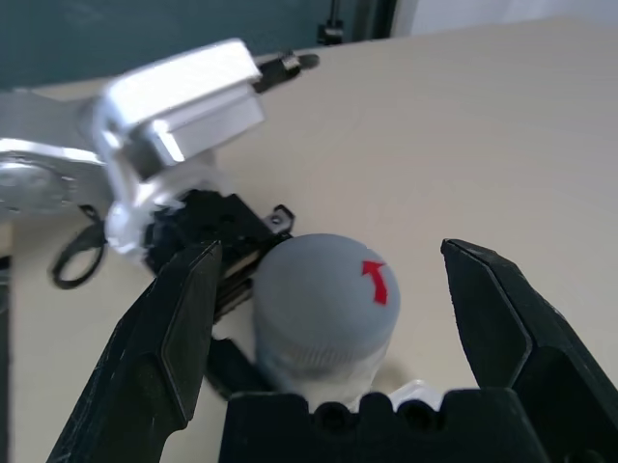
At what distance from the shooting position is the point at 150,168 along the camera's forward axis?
0.15m

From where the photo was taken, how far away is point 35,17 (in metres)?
0.97

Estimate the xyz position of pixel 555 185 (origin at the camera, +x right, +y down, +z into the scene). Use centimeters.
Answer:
(31.5, -5.5, 47.2)

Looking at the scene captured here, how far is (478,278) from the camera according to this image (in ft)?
0.33

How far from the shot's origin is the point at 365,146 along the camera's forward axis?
1.688 feet

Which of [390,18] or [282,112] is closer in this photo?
[282,112]

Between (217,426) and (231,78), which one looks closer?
(231,78)

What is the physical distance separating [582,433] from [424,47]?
33.08 inches

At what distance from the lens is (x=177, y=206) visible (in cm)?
16.1

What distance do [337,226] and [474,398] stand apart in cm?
34.9

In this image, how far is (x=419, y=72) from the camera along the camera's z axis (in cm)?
68.5

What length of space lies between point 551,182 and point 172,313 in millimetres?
524

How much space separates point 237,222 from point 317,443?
0.12 meters

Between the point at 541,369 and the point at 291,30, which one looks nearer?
the point at 541,369

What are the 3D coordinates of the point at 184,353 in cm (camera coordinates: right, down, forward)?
(-2.7, 2.9, 8.8)

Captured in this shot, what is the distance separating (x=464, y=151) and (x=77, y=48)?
108.4 cm

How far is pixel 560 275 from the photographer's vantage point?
1.223ft

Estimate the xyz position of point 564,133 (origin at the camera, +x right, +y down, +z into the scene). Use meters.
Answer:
(0.387, -0.143, 0.560)

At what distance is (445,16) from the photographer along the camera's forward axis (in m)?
1.42

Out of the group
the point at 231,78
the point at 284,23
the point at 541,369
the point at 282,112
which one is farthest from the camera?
the point at 284,23

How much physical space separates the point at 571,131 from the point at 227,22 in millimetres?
1067

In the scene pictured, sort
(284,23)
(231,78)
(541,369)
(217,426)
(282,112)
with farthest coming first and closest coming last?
1. (284,23)
2. (282,112)
3. (217,426)
4. (231,78)
5. (541,369)

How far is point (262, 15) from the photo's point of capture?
50.75 inches
